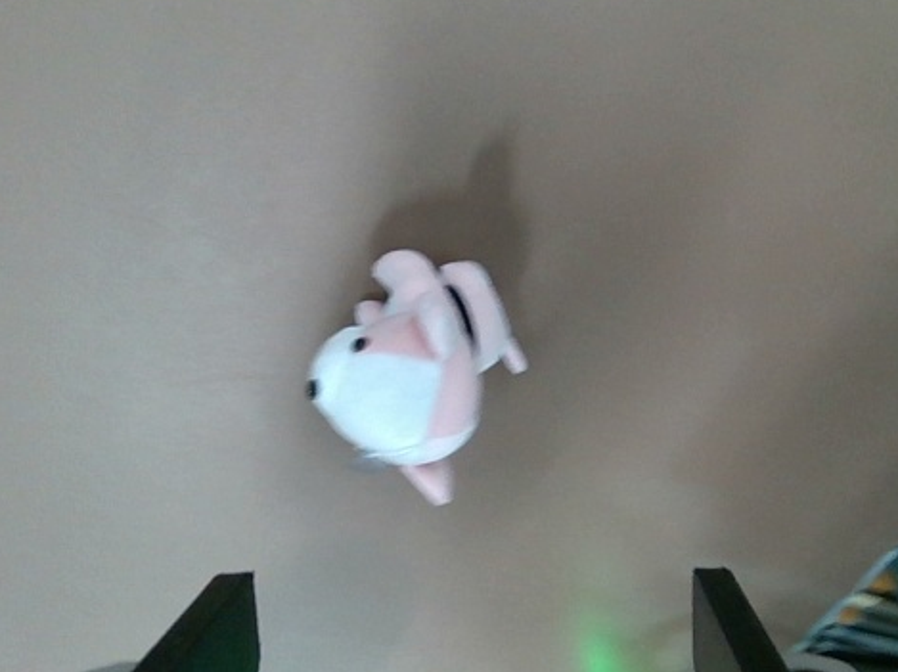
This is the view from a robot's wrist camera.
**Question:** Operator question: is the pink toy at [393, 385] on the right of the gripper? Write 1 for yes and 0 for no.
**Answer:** 0

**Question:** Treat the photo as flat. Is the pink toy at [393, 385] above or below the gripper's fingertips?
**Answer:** above

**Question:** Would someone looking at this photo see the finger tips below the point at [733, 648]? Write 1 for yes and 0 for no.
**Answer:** 0

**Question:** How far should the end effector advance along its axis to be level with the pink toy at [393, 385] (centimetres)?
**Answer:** 30.1 cm

